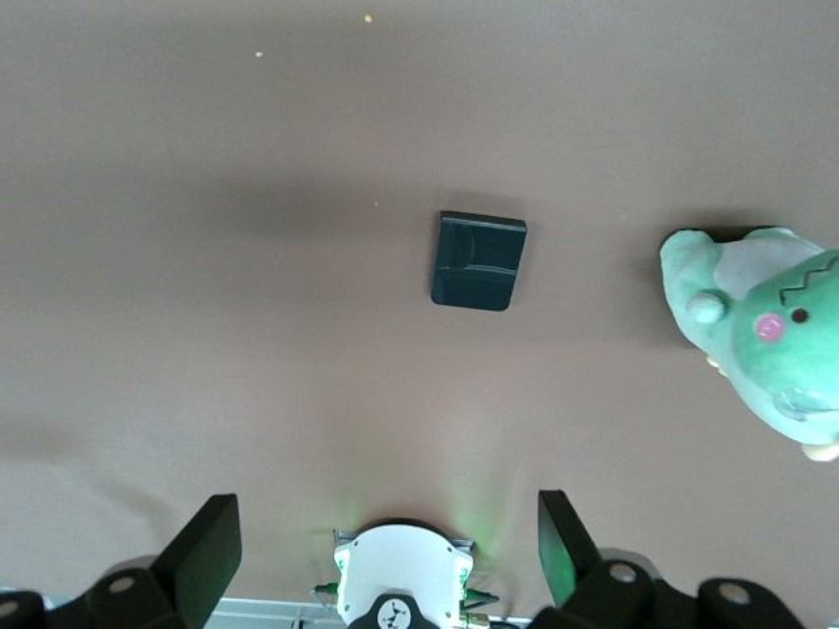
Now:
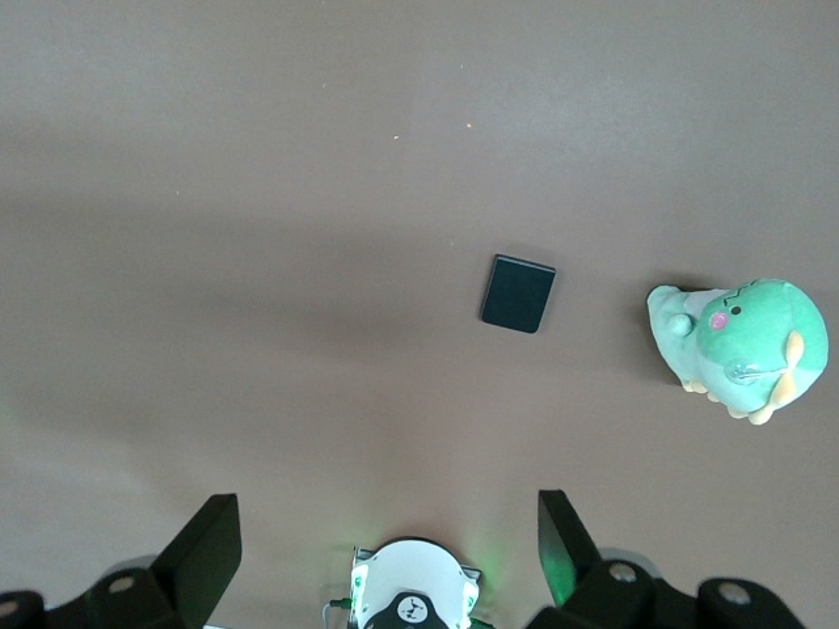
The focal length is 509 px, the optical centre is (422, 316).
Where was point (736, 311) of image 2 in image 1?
[799, 317]
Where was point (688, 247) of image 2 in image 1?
[724, 171]
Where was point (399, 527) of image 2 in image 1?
[379, 509]
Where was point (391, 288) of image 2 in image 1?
[306, 270]
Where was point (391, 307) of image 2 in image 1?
[312, 292]
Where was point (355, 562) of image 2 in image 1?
[337, 544]
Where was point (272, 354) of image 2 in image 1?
[181, 359]
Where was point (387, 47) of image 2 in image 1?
out of view
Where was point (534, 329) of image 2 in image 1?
[504, 306]
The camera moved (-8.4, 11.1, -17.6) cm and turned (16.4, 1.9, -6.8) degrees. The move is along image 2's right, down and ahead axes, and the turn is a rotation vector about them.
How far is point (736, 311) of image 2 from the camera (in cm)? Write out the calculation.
Match in image 1: (799, 317)
Lens distortion: small
Without the rotation = (799, 317) rotated by (-16.4, -1.9, 6.8) degrees = (782, 511)
Parallax in y = 511 - 311 = 200 px
Pixels from centre = 511 - 316 = 195 px
Depth = (focal length × move down - pixels from centre × move ahead) / parallax = (509 × 11.1 - 195 × (-17.6)) / 200 = (5649.9 - (-3432)) / 200 = 9081.9 / 200 = 45.4 cm
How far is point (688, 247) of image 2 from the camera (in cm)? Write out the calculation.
Match in image 1: (724, 171)
Lens distortion: small
Without the rotation = (724, 171) rotated by (-16.4, -1.9, 6.8) degrees = (699, 355)
Parallax in y = 355 - 247 = 108 px
Pixels from centre = 355 - 316 = 39 px
Depth = (focal length × move down - pixels from centre × move ahead) / parallax = (509 × 11.1 - 39 × (-17.6)) / 108 = (5649.9 - (-686.4)) / 108 = 6336.3 / 108 = 58.7 cm
